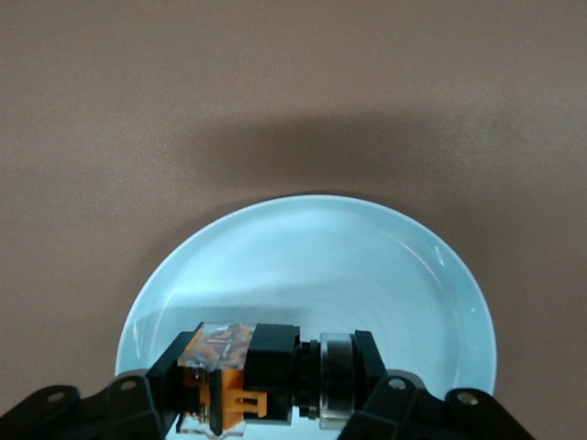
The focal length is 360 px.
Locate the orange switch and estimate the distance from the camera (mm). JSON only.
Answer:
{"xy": [267, 372], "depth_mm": 123}

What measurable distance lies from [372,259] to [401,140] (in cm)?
6.0

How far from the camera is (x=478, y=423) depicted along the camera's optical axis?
93 millimetres

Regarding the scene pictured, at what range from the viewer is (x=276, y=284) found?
175 millimetres

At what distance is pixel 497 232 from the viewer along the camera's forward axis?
0.186m

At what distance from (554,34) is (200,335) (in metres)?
0.214

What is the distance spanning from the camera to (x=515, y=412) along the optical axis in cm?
20.6

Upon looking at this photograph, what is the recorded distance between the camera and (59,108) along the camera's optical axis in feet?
0.522

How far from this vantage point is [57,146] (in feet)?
0.531

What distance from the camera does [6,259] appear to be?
16.9cm

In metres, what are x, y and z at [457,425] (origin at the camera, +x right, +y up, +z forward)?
(0.045, -0.056, 0.098)

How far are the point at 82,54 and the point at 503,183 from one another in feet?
0.691

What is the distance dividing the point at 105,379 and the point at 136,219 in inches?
3.41

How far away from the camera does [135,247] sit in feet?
0.566

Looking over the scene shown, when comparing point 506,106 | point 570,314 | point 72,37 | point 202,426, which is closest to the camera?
point 202,426

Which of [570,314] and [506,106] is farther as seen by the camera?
[570,314]

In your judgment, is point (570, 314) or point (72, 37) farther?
point (570, 314)

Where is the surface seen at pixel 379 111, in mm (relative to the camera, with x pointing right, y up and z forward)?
(40, 54, 170)
